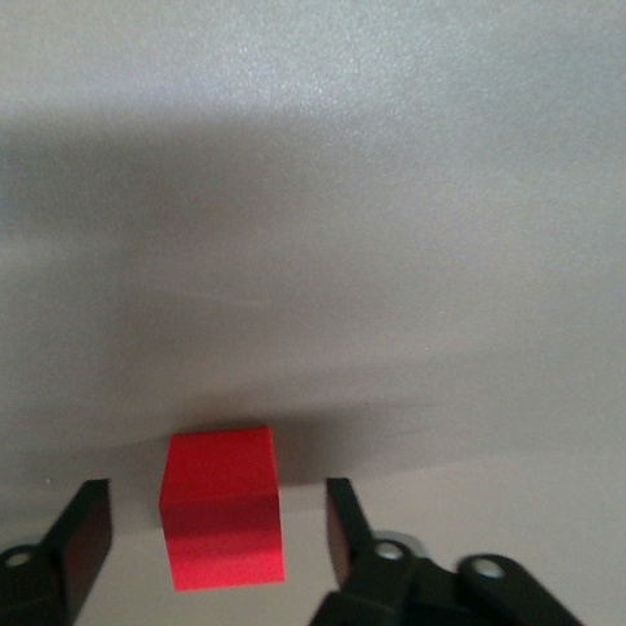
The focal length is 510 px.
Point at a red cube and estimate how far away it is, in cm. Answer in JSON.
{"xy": [222, 524], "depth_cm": 14.8}
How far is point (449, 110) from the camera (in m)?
0.141
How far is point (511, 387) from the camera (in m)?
0.174
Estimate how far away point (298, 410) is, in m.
0.174
